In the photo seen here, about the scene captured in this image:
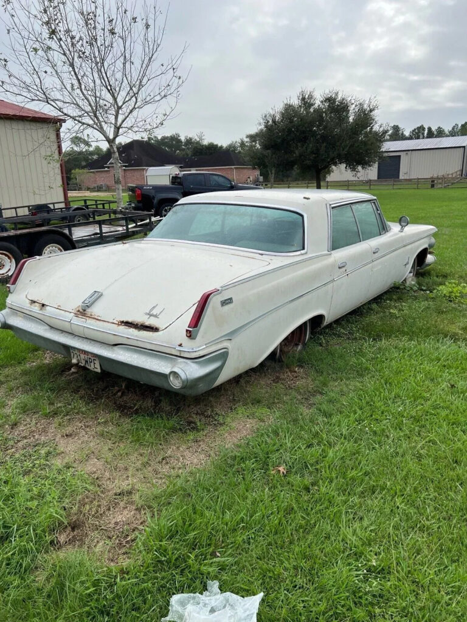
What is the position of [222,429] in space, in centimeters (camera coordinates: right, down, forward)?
(-7, 80, 310)

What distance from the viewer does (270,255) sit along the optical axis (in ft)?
12.0

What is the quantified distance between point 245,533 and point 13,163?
46.3 ft

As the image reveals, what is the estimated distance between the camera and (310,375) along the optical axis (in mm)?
3848

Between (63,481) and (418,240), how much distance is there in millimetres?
5241

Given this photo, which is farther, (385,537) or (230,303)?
(230,303)

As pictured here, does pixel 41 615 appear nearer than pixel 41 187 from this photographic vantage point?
Yes

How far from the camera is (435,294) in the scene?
5.95 metres

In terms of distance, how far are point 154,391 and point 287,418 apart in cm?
107

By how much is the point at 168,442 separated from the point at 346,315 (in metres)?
3.10

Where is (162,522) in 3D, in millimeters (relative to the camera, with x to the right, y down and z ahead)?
(-341, 1012, 2199)

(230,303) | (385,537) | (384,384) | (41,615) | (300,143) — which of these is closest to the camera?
(41,615)

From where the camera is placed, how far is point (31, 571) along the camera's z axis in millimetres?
2033

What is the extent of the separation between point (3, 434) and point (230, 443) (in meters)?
1.50

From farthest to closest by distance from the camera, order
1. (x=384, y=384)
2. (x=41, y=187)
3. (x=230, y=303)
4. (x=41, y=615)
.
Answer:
(x=41, y=187), (x=384, y=384), (x=230, y=303), (x=41, y=615)

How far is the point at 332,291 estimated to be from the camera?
13.4 feet

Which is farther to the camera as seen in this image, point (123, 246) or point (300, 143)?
point (300, 143)

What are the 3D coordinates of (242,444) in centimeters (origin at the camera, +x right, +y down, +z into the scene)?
(6, 84, 289)

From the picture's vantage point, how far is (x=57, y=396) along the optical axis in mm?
3496

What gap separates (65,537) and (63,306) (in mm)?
1582

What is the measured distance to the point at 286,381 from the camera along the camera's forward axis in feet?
12.4

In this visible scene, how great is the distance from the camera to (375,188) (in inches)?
1499

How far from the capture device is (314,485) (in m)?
2.52
